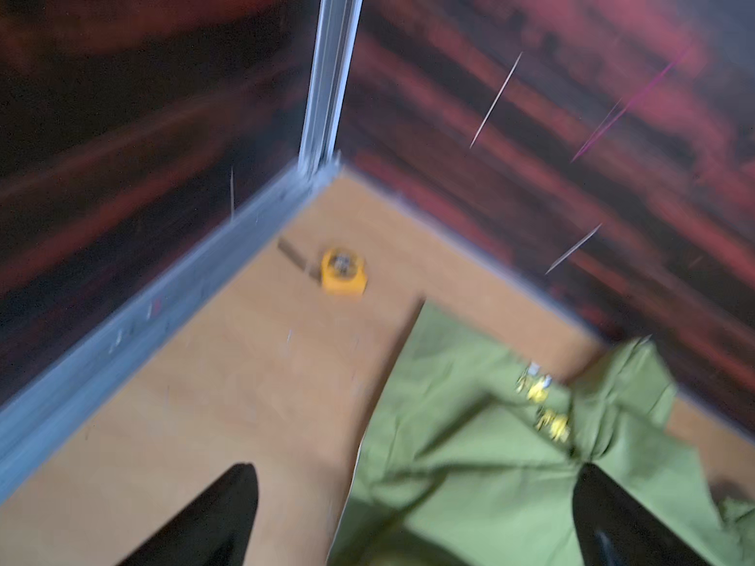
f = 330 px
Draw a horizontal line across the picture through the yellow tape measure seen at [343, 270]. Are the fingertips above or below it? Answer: below
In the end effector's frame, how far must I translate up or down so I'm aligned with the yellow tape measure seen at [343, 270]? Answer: down 8.1 cm
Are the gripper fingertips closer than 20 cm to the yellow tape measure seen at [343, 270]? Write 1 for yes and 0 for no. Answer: 0
